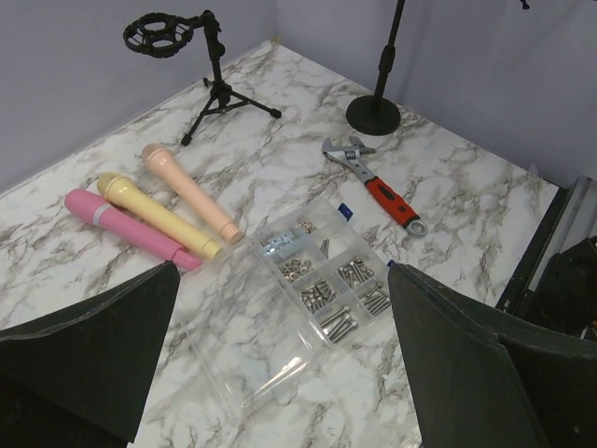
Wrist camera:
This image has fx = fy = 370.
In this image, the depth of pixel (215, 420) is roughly 16.7 inches.
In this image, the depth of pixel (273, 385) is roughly 17.7 inches.
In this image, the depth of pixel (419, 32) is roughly 27.4 inches.
